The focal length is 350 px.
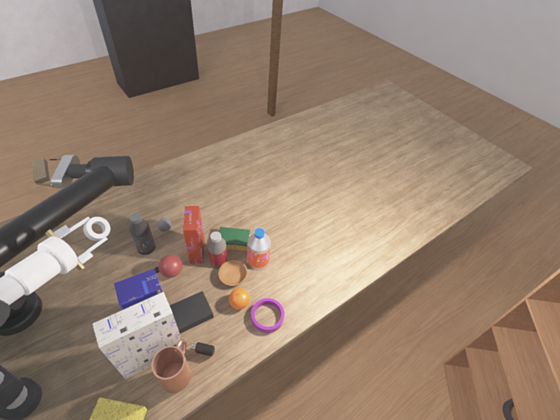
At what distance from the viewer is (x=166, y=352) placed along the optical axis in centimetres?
84.2

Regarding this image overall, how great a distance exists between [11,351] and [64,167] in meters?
0.550

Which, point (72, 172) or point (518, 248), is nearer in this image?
point (72, 172)

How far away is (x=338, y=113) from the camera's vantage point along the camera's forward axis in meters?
1.720

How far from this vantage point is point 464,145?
161.9 cm

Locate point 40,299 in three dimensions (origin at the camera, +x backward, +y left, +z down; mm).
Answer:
(-987, 665, 250)

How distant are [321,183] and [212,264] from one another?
1.800 feet

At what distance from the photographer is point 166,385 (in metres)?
0.814

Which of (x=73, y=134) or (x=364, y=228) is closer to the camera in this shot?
(x=364, y=228)

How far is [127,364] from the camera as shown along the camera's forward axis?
0.826m

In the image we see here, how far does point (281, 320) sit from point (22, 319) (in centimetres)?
67.8

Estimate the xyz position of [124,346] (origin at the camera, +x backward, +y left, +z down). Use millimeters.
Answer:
(-765, 335, 294)

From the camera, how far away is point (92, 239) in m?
0.821

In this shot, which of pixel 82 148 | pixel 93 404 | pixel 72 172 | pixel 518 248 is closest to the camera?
pixel 93 404

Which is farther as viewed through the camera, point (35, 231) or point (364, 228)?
point (364, 228)

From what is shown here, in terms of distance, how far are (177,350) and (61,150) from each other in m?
2.009

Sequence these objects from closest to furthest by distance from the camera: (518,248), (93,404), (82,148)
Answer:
(93,404) < (518,248) < (82,148)

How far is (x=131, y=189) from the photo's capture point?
4.251 feet

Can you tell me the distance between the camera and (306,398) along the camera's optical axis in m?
1.430

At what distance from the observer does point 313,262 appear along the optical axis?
1140 millimetres

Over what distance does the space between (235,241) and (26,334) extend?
1.987ft

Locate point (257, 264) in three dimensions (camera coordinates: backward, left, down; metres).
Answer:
(-1.079, 0.067, 0.165)

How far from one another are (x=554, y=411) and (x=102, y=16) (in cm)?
305.6
